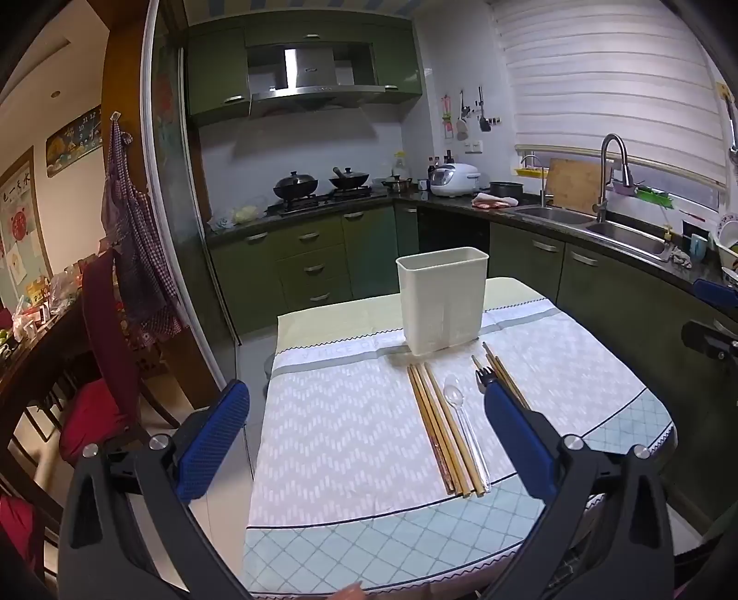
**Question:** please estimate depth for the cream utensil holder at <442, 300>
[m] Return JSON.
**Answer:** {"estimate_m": 0.429}

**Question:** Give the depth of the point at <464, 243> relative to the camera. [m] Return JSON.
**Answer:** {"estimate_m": 1.371}

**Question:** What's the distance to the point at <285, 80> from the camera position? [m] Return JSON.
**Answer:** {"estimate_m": 1.529}

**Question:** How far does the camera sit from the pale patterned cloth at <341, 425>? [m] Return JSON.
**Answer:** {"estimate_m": 0.358}

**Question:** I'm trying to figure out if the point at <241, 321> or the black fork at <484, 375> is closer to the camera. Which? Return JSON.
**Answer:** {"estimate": "black fork at <484, 375>"}

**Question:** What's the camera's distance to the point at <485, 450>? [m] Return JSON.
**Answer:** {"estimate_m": 0.287}

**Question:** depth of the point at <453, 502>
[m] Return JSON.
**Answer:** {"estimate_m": 0.236}

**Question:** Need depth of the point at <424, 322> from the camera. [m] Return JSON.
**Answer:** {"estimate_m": 0.440}

